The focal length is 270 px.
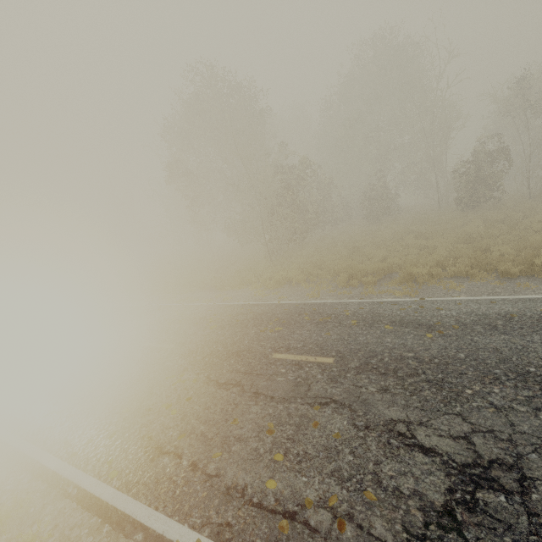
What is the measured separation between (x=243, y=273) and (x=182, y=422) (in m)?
10.6

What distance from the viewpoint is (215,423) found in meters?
4.93

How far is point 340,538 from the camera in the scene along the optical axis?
2.95 m

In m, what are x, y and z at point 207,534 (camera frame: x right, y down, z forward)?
(-0.77, 3.20, 3.28)

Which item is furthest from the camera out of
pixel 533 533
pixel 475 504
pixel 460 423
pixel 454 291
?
pixel 454 291

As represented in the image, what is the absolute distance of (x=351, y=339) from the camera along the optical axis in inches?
260

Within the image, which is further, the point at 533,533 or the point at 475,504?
the point at 475,504

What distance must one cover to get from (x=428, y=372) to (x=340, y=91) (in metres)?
31.7

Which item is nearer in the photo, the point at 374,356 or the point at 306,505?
the point at 306,505

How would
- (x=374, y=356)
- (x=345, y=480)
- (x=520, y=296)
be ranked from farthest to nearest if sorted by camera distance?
(x=520, y=296) → (x=374, y=356) → (x=345, y=480)

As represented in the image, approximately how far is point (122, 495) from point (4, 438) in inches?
164

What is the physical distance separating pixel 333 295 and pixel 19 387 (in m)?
10.4

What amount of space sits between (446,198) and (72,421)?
27906mm

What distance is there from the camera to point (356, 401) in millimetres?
4648

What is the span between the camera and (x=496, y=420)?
12.4 feet

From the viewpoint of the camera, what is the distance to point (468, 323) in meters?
6.20

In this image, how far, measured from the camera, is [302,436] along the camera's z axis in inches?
167

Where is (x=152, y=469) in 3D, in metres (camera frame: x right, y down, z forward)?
(-1.90, 3.17, 4.32)

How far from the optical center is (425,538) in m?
2.78

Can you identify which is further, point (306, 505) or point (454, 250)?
point (454, 250)

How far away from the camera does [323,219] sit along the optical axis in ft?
87.4

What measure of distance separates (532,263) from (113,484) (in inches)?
470
